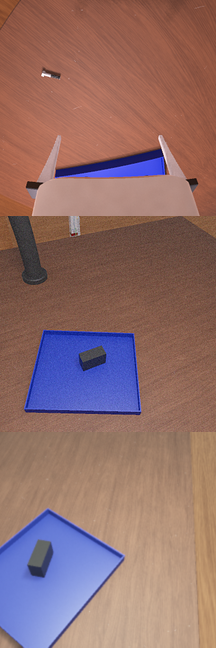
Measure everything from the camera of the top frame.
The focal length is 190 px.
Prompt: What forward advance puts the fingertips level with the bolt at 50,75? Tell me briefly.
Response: The approach-axis offset between the TCP and the bolt at 50,75 is 112 mm.

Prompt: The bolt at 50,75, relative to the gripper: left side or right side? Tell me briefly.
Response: In this image, the bolt at 50,75 sits on the gripper's left.

